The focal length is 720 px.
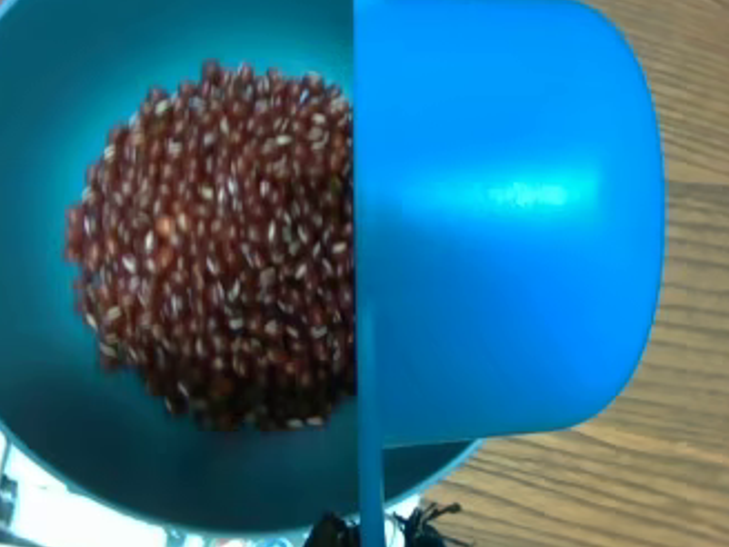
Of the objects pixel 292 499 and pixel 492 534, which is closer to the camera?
pixel 292 499

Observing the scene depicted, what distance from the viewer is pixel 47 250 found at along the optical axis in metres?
0.23

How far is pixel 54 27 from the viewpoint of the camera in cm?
20.1

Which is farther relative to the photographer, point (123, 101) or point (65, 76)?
point (123, 101)

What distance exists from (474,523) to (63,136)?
210mm

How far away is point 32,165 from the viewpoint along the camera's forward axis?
22.1 cm

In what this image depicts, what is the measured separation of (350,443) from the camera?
0.733 ft

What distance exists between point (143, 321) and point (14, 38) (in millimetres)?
88

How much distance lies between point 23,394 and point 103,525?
3.45 inches

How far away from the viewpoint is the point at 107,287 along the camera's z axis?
232 millimetres

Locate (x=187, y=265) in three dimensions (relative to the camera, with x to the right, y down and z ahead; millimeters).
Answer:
(-56, -2, 231)

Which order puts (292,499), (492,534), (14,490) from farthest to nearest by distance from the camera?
(492,534), (14,490), (292,499)

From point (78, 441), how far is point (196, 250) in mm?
68

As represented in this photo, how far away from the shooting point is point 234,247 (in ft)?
0.76

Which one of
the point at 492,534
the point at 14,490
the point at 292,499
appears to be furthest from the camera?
the point at 492,534

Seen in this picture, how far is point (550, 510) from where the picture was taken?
11.58 inches

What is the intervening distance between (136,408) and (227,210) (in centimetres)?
6.8

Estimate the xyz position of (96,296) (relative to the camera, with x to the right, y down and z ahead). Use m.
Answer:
(-0.085, 0.008, 0.233)

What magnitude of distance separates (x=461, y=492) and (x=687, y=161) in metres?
0.18

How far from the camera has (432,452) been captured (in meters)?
0.20

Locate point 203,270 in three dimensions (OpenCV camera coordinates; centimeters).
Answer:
(-5.1, -0.1, 23.1)

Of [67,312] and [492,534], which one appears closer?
[67,312]

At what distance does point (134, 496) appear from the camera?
0.19 metres
